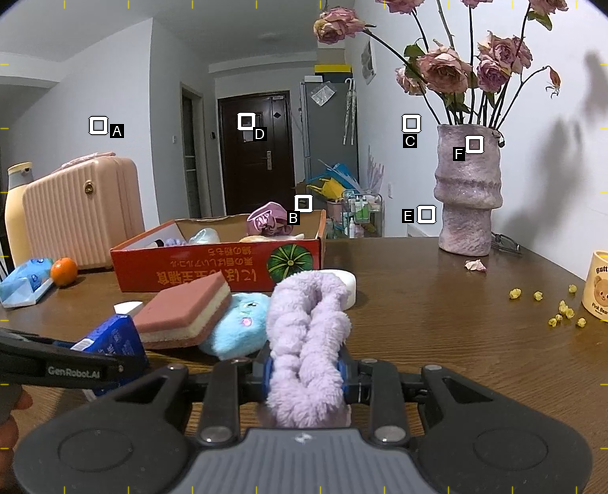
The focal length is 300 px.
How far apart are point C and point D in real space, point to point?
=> The direct distance between point C and point D works out to 3.7 meters.
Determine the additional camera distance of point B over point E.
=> How much farther point B is than point E from the camera: 3.1 meters.
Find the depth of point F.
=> Seen from the camera, point F lies at a depth of 0.4 meters.
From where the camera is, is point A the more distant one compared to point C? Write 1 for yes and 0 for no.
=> 1
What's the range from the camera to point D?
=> Point D sits 4.4 meters from the camera.
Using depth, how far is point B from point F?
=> Between point B and point F, the distance is 3.9 meters.
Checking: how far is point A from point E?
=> In the real scene, point A and point E are separated by 3.1 meters, point to point.
